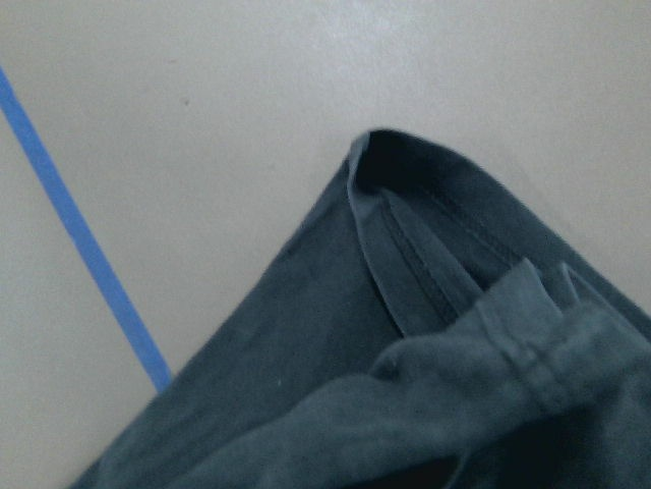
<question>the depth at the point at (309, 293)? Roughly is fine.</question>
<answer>20 centimeters</answer>
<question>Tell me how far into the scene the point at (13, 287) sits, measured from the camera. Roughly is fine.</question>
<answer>22 centimeters</answer>
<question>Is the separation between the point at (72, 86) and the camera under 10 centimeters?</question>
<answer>no</answer>
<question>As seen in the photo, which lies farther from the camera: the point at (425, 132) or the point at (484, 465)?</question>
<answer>the point at (425, 132)</answer>
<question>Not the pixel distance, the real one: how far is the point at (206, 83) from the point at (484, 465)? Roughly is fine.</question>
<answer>19 centimeters</answer>
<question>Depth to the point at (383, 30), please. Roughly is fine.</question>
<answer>20 centimeters</answer>
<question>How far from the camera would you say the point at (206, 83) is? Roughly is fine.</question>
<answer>21 centimeters</answer>
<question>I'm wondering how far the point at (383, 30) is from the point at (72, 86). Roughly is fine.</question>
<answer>15 centimeters</answer>
